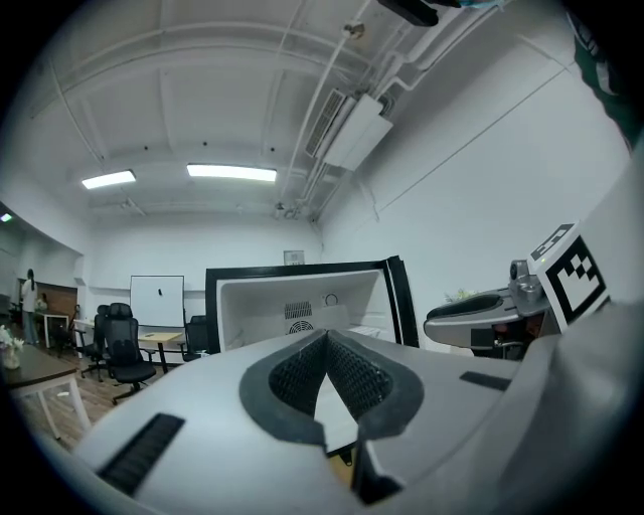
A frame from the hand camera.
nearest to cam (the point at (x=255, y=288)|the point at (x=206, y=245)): point at (x=255, y=288)
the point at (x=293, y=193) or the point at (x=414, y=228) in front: point at (x=414, y=228)
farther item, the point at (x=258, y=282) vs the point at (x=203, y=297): point at (x=203, y=297)
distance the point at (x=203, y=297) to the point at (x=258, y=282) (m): 2.97
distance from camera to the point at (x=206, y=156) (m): 1.74
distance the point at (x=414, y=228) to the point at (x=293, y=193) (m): 2.33
